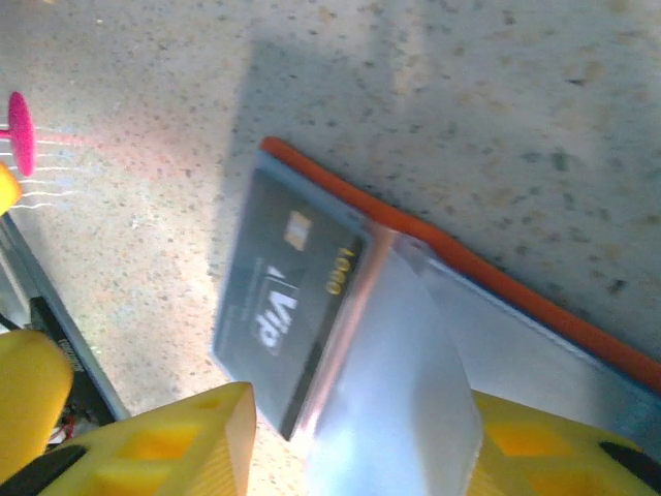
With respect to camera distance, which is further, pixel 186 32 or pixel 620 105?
pixel 186 32

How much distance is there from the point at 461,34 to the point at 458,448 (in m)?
0.092

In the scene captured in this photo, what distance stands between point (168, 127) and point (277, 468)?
0.165 metres

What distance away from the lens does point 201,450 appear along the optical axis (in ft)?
0.208

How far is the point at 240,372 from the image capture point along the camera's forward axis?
0.537ft

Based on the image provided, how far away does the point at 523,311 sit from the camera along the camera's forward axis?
0.091m

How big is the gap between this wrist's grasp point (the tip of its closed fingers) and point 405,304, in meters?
0.032

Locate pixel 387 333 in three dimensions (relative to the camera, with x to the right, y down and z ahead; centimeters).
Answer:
(1.6, 2.3, 11.3)

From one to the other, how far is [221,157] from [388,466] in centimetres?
13.1

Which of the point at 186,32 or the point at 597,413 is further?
the point at 186,32

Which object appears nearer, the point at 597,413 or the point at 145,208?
the point at 597,413

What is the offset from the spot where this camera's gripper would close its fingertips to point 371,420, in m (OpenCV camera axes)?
(0.010, 0.015, 0.027)

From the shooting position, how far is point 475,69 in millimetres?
97

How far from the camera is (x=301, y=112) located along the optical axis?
136mm

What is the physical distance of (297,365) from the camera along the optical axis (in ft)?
0.453

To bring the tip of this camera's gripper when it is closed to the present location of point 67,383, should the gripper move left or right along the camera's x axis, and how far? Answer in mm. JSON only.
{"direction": "left", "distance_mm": 54}

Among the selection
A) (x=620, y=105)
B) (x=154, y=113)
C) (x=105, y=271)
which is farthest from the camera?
(x=105, y=271)

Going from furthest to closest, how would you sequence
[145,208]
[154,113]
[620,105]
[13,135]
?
[13,135], [145,208], [154,113], [620,105]

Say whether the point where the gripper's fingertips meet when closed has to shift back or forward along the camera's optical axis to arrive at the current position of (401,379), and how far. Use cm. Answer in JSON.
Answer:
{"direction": "forward", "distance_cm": 1.8}

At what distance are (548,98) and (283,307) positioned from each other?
0.098 metres

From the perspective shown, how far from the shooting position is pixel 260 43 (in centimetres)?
14.5

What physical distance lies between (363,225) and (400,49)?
0.161ft

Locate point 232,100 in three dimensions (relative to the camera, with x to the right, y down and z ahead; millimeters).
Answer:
(-39, -60, 160)

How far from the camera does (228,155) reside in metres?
0.167

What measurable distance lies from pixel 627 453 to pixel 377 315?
64 mm

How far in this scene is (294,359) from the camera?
0.456 ft

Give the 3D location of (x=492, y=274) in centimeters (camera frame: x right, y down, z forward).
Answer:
(3.9, 0.5, 9.8)
